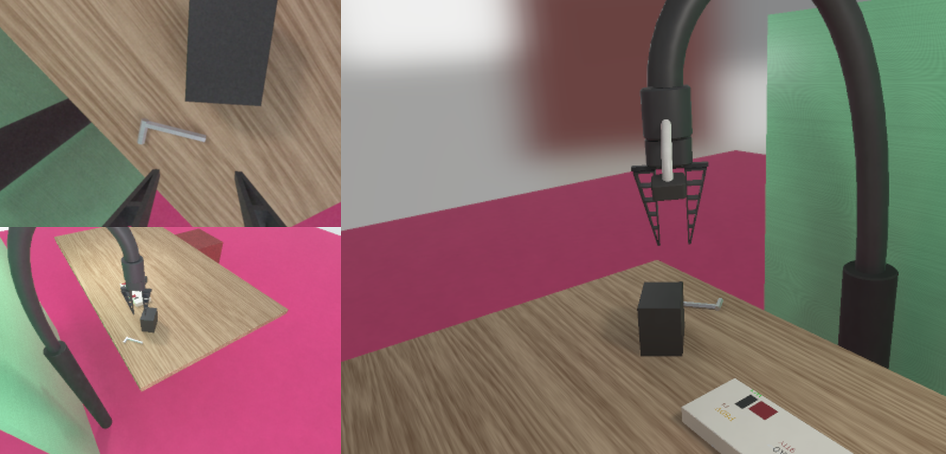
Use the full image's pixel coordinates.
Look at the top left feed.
| forward end effector travel left to the box (cm) | 4.9 |
| the box left-right relation to gripper | right |
| the hex key forward distance from tips along the gripper's axis (cm) | 11.8 |
| the hex key horizontal offset from tool tip (cm; positive means right) | -3.8 |
| vertical error from the tool axis to the box, wrist view (cm; count down as positive) | -7.3 |
